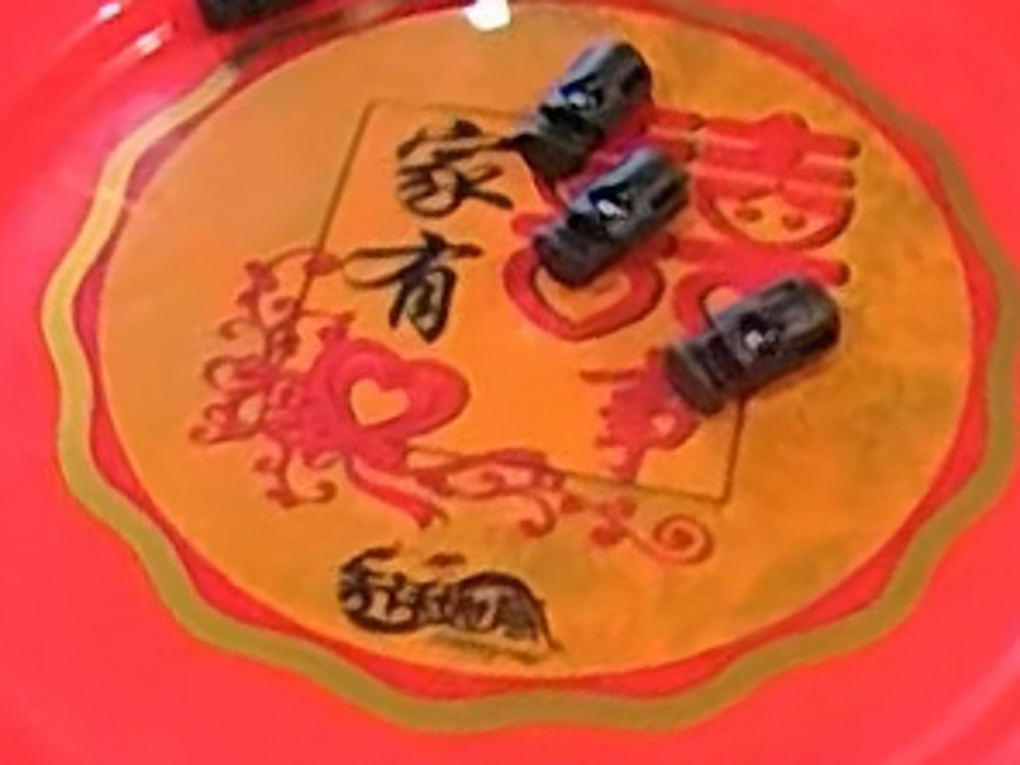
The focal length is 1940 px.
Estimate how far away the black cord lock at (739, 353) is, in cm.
30.9
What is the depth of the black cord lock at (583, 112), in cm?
34.0
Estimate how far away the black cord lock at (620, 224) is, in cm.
32.7
